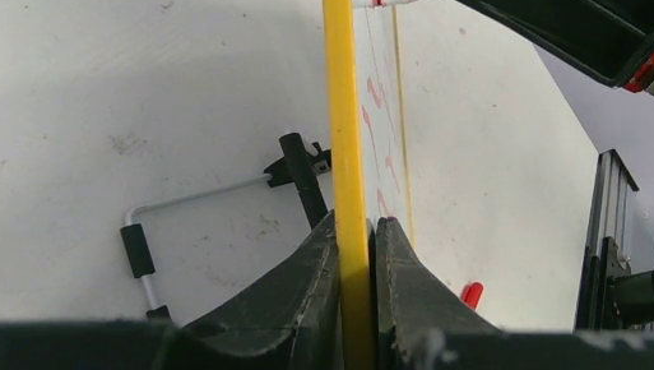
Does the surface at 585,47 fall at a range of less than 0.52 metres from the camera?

yes

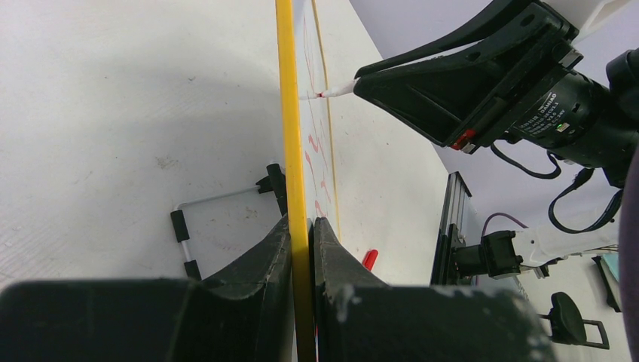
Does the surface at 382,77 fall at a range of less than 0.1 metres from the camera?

no

